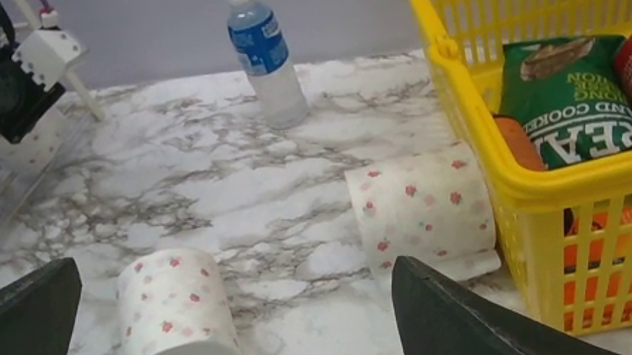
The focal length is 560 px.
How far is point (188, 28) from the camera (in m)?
0.897
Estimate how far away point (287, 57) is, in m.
0.721
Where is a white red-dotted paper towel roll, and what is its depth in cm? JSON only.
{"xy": [180, 341], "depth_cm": 47.0}
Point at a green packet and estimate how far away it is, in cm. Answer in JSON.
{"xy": [571, 108], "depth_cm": 52.3}
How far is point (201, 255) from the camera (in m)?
0.563
